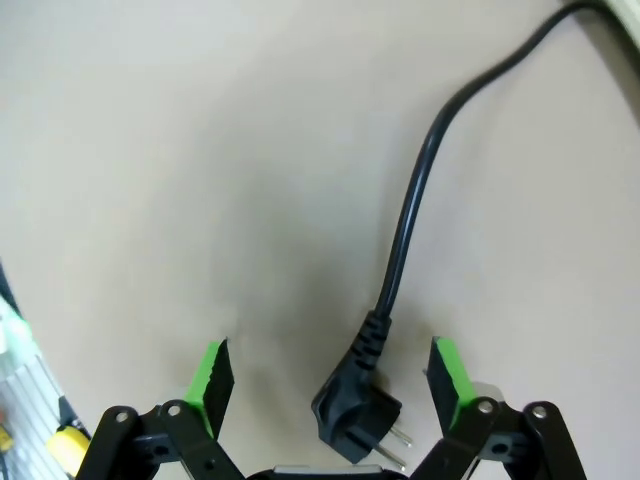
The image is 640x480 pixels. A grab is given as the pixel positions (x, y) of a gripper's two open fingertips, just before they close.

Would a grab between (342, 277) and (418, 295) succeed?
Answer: Yes

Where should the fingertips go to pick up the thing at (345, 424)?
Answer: [[365, 220], [429, 248]]

